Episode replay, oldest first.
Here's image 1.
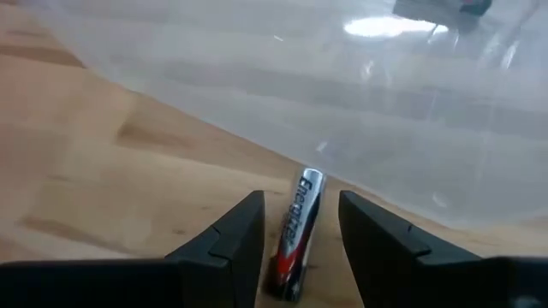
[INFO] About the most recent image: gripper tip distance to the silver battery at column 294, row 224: 1.0 centimetres
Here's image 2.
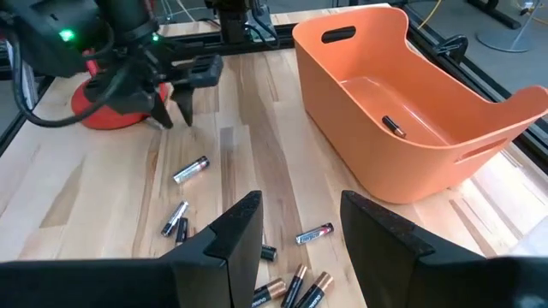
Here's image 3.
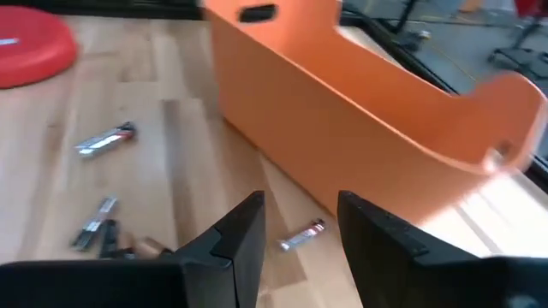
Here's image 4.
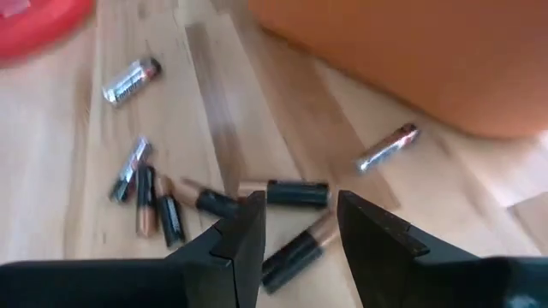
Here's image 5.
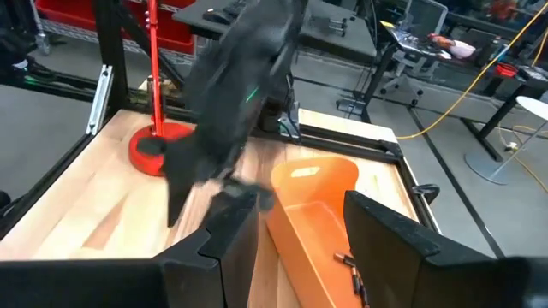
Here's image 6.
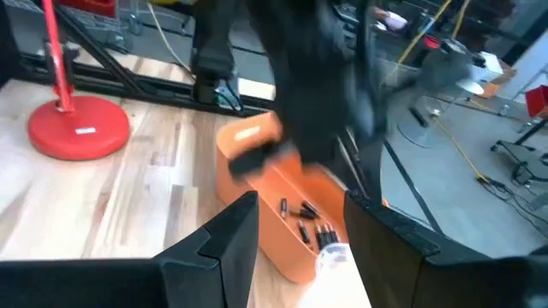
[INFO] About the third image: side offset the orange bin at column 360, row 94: Right 9.0 centimetres
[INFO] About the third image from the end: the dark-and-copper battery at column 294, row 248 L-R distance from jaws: Left 0.3 centimetres
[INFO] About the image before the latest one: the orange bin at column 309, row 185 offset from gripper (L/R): Right 4.7 centimetres
